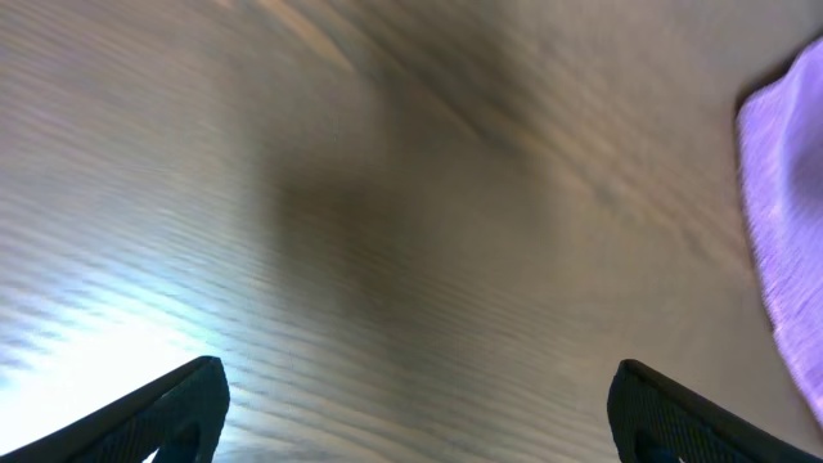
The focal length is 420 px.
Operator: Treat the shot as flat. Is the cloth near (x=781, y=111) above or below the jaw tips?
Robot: Above.
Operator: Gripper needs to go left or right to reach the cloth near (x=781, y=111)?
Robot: Right.
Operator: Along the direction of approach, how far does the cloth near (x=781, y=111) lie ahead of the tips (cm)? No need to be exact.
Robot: 26 cm.
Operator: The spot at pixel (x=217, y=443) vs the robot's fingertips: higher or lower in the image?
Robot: Lower.
